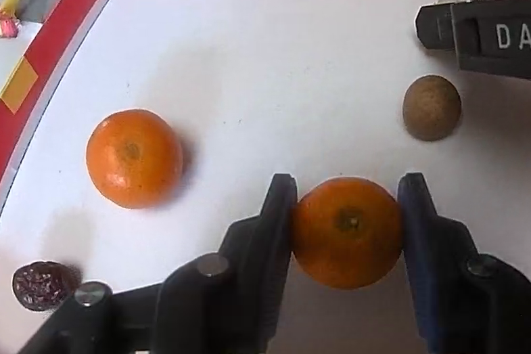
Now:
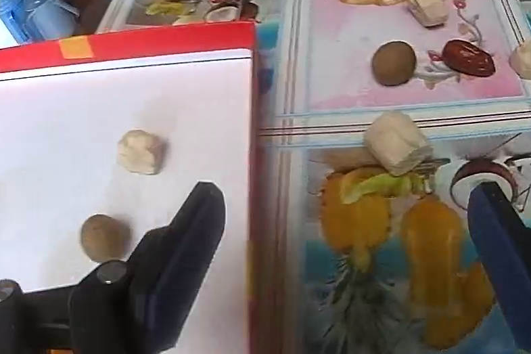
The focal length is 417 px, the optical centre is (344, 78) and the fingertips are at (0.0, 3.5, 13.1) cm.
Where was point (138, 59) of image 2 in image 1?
out of view
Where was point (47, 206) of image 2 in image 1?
[306, 78]
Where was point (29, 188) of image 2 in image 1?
[270, 58]
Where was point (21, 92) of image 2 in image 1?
out of view
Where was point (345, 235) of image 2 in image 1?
out of view
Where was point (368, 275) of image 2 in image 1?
out of view
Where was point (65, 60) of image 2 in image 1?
out of view
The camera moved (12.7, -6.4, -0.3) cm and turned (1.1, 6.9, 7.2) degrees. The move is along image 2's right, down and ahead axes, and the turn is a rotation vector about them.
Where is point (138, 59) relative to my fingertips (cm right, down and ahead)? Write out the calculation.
In image 1: out of view, so can't triangulate
Depth: about 23.9 cm
Right of the camera: about -13.0 cm
Down from the camera: about -1.2 cm
Offset = (right, down, depth) - fingertips = (-13.0, -1.2, 23.9) - (0.0, 3.5, 13.1) = (-13.0, -4.7, 10.8) cm
Between the fingers? no
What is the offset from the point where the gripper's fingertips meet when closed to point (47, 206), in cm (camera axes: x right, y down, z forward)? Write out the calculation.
In image 1: (306, 78)
Lens distortion: too large to triangulate
Depth: about 17.7 cm
Right of the camera: about -16.3 cm
Down from the camera: about 7.0 cm
Offset = (right, down, depth) - fingertips = (-16.3, 7.0, 17.7) - (0.0, 3.5, 13.1) = (-16.3, 3.5, 4.6) cm
Between the fingers? no
